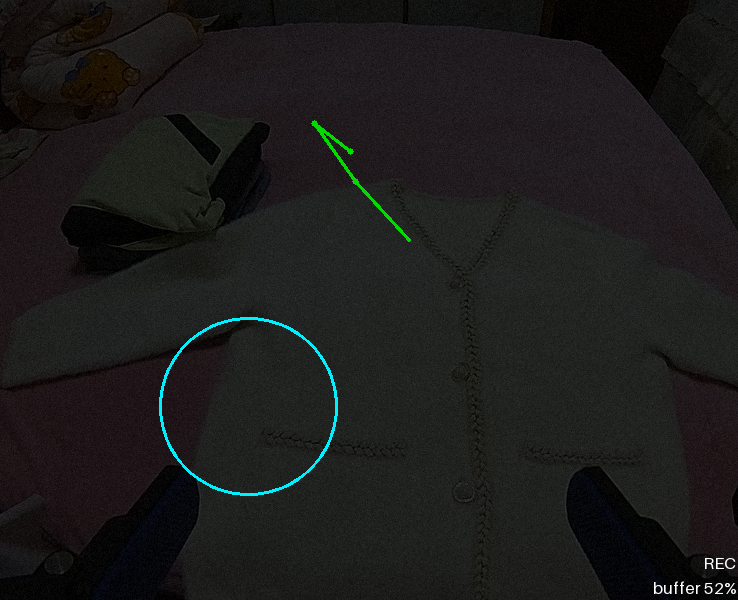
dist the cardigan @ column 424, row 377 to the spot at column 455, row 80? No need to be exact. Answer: 34 inches
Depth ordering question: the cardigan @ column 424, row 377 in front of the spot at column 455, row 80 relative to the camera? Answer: yes
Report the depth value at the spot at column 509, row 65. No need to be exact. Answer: 44 inches
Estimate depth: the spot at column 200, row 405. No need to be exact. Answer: 18 inches
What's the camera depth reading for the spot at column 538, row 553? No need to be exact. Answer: 13 inches
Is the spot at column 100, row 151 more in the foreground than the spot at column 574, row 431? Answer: no
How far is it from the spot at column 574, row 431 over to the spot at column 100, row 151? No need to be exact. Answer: 44 inches
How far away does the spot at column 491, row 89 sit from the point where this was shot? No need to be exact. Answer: 39 inches
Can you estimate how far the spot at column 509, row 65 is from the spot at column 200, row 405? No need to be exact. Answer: 47 inches
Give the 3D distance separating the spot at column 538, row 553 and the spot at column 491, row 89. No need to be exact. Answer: 40 inches
